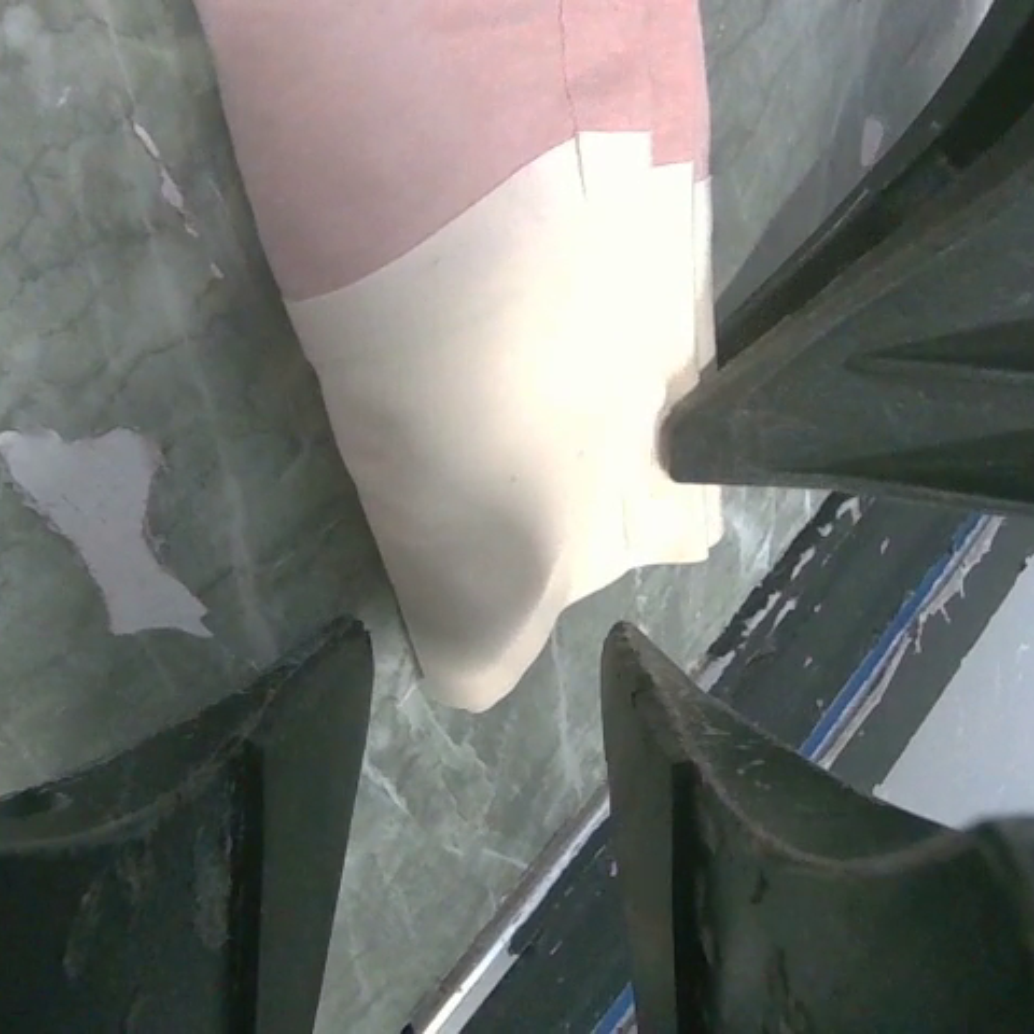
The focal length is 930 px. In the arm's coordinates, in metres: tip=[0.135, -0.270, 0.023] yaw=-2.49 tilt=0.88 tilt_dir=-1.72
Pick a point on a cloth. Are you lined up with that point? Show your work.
Cloth: at (470, 134)
Where the gripper would land if lowered vertically: (470, 627)
Gap right in the image ~ -0.003 m
Gap up in the image ~ 0.074 m
Image right, in the arm's axes = (cos(yaw), sin(yaw)) = (cos(-2.49), sin(-2.49)) = (-0.795, -0.606)
Image up, in the arm's axes = (-sin(yaw), cos(yaw)) = (0.606, -0.795)
Move = gap right * image right + gap up * image up = -0.003 * (-0.795, -0.606) + 0.074 * (0.606, -0.795) = (0.047, -0.057) m
New position = tip + move = (0.135, -0.270) + (0.047, -0.057) = (0.182, -0.327) m
Distance to move = sqrt(0.047**2 + (-0.057)**2) = 0.074 m
Lined up (within 0.02 m)? 0.074 >= 0.02, so no
